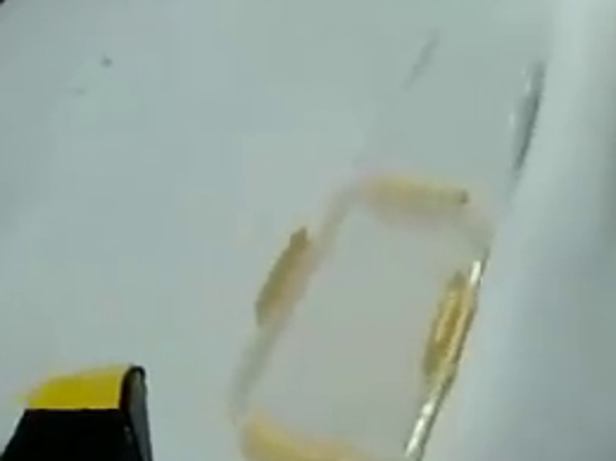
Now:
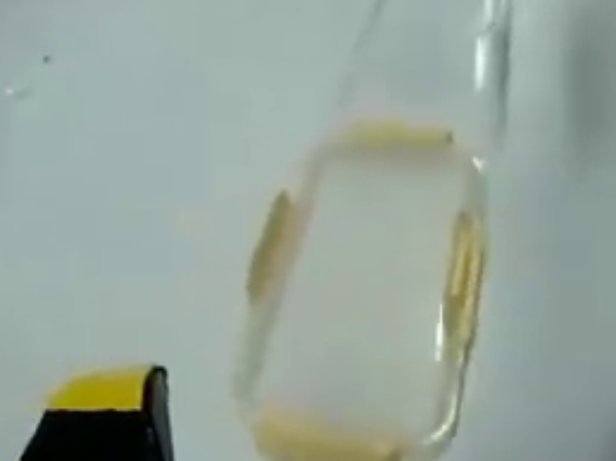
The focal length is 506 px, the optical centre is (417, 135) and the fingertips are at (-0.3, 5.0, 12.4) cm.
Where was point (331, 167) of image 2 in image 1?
[353, 210]
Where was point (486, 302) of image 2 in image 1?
[471, 351]
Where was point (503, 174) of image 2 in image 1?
[508, 238]
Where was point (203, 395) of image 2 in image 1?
[200, 396]
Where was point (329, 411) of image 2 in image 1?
[308, 427]
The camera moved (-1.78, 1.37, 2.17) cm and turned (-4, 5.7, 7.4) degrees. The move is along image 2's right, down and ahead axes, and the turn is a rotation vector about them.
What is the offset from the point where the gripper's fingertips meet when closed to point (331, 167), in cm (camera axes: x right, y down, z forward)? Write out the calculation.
In image 1: (353, 210)
Lens distortion: small
Corrected for the turn = (353, 210) rotated by (4, -5.7, -7.4) degrees = (310, 186)
Parallax in x = 310 - 331 = -21 px
Pixels from centre = 310 - 417 = -107 px
Depth = (focal length × move right - pixels from centre × move ahead) / parallax = (506 × (-1.78) - (-107) × 2.17) / (-21) = (-900.68 - (-232.19)) / (-21) = -668.49 / (-21) = 31.8 cm
Right of the camera = (x - centre x) × depth / focal length = (331 - 417) × 31.8 / 506 = -5.4 cm
Down from the camera = (y - centre y) × depth / focal length = (167 - 135) × 31.8 / 506 = 2.0 cm
From the fingertips = (right, down, depth) - fingertips = (-5.4, 2.0, 31.8) - (-0.3, 5.0, 12.4) = (-5.1, -3.0, 19.4) cm
If I closed now, would that point be between the fingertips? no
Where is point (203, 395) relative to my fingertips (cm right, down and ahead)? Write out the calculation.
In image 1: (200, 396)
Lens distortion: too large to triangulate
Estimated depth ≈ 21.6 cm
Right of the camera ≈ -10.9 cm
Down from the camera ≈ 13.3 cm
From the fingertips = (right, down, depth) - fingertips = (-10.9, 13.3, 21.6) - (-0.3, 5.0, 12.4) = (-10.6, 8.3, 9.2) cm
If I closed now, would that point be between the fingertips? no
